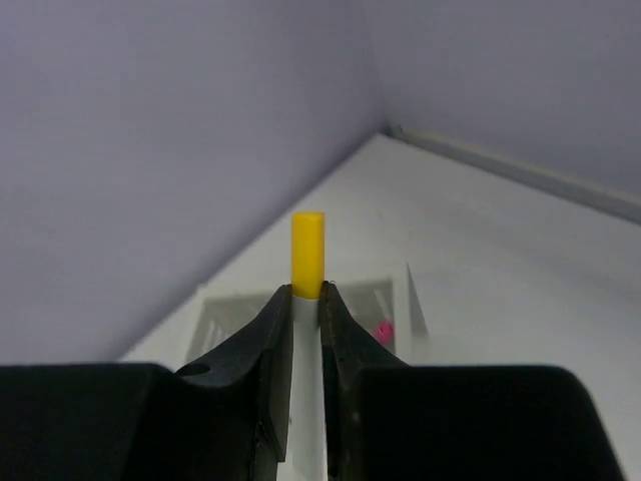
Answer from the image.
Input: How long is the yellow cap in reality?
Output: Roughly 2.9 centimetres.
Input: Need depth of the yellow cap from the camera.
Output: The yellow cap sits about 13.5 centimetres away.
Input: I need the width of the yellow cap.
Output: Around 1.1 centimetres, I'd say.
